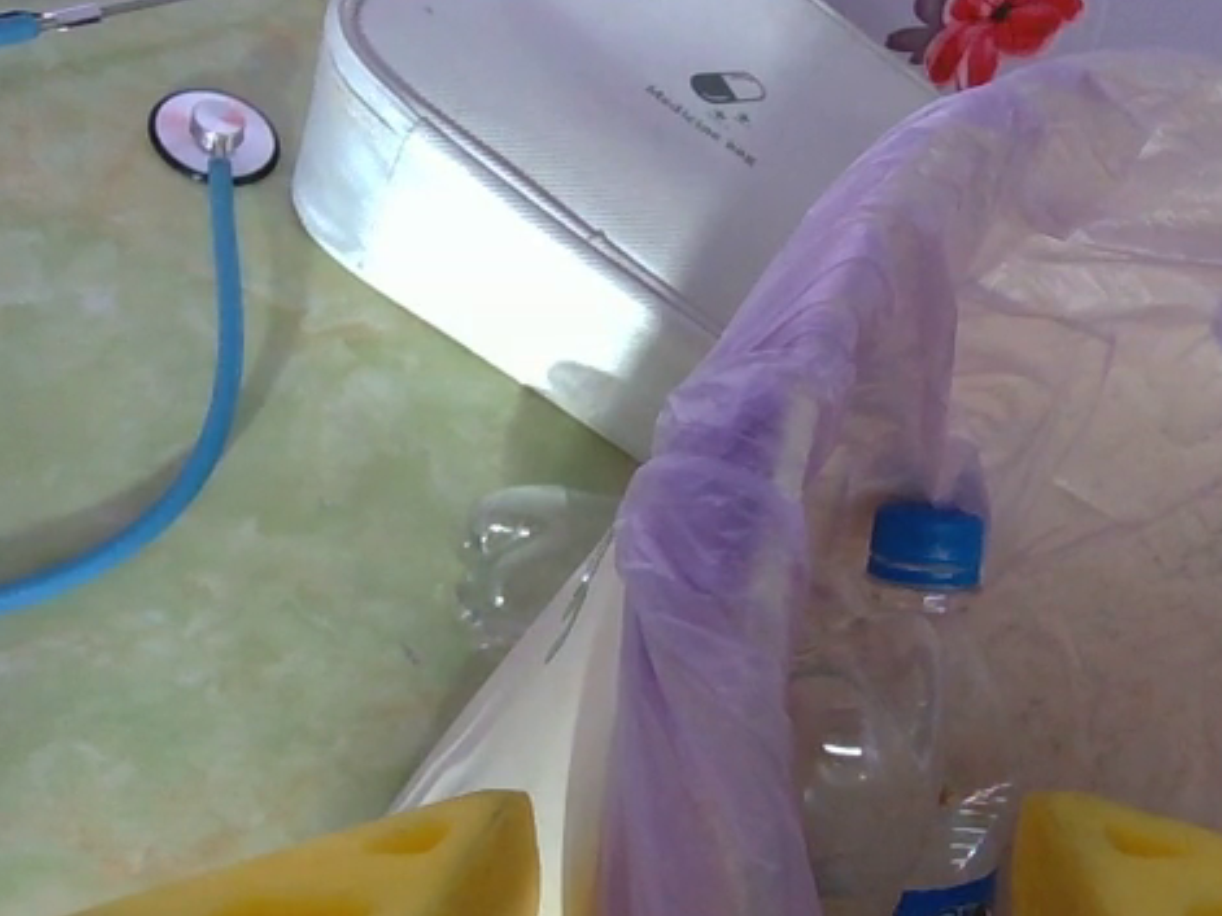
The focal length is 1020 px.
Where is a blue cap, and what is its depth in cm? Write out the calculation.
Pixel: (927, 543)
Endpoints: (873, 538), (981, 554)
Span in pixels = √((981 − 873)² + (554 − 538)²) = 109 px
Real span ≈ 3.1 cm
Distance = focal length × real span / span in pixels = 1020 × 3.1 / 109 = 29.0 cm
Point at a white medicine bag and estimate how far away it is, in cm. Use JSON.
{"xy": [582, 123], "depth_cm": 38.0}
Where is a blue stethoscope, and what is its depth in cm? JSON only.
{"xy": [206, 136], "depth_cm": 39.3}
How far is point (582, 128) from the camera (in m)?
0.38
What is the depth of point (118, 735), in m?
0.30
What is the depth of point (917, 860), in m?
0.27
